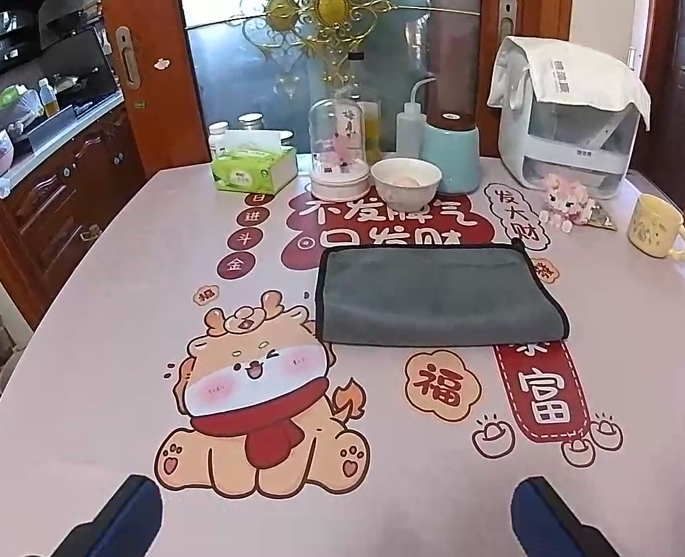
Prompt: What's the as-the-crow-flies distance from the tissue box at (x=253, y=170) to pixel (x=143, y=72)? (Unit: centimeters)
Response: about 41.6 cm

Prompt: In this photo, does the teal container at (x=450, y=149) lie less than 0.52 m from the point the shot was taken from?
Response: nope

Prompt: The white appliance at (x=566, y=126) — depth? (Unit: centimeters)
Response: about 67.0 cm

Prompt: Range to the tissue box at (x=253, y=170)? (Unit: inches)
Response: about 28.5 in

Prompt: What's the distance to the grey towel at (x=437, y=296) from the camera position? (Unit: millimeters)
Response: about 504 mm

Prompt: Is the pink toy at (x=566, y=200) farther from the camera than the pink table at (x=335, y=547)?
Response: yep

